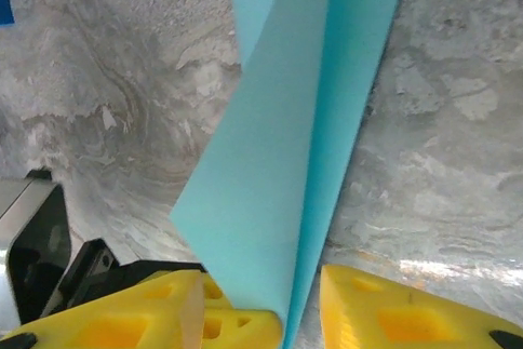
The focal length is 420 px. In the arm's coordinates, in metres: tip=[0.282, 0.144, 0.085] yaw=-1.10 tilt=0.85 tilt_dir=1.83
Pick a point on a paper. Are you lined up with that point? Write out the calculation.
Paper: pixel (350, 38)
Going straight down, the gripper lands at: (421, 191)
Gap right in the image ≈ -0.027 m
Gap up in the image ≈ 0.048 m
Image right, in the arm's axes = (cos(yaw), sin(yaw)) = (cos(-1.10), sin(-1.10)) = (0.454, -0.891)
Image up, in the arm's axes = (-sin(yaw), cos(yaw)) = (0.891, 0.454)
Move = gap right × image right + gap up × image up = -0.027 × (0.454, -0.891) + 0.048 × (0.891, 0.454) = (0.031, 0.046) m
New position = tip + move = (0.282, 0.144) + (0.031, 0.046) = (0.313, 0.190) m
Length of the move = √(0.031² + 0.046²) = 0.055 m
Lined up (within 0.02 m)? 0.055 ≥ 0.02, so no
